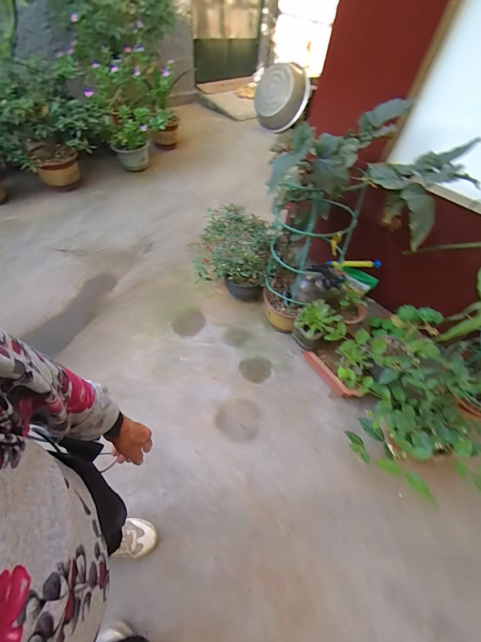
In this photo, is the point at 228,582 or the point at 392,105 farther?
the point at 392,105

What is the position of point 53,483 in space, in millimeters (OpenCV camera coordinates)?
(-151, 131, 229)

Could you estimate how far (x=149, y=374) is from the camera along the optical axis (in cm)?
128.0

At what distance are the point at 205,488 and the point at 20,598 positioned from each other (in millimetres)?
949

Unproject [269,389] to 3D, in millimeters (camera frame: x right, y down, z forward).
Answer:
(129, 304, 1263)

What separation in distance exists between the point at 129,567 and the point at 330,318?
1078 mm

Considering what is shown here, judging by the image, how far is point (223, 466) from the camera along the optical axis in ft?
3.485

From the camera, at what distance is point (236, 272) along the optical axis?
123.9 cm

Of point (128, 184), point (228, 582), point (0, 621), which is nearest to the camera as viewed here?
point (0, 621)

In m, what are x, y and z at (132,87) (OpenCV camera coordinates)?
(-0.731, -1.580, 1.922)

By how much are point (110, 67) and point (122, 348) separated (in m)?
1.791

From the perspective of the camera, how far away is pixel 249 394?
4.111 ft

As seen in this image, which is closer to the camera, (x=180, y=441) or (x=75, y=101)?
(x=180, y=441)

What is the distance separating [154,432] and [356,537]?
79.3cm

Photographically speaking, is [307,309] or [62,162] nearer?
[307,309]

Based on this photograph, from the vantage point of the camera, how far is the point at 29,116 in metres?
1.613

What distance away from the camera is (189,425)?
1.153m

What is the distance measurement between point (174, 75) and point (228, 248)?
1.650 metres

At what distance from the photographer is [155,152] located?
238.3 centimetres

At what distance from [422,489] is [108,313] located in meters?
1.452

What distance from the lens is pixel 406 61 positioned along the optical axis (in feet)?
4.524

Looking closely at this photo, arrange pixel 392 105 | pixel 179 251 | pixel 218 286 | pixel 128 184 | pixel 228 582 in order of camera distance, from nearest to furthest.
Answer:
pixel 228 582 → pixel 392 105 → pixel 218 286 → pixel 179 251 → pixel 128 184

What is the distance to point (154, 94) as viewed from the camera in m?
2.079
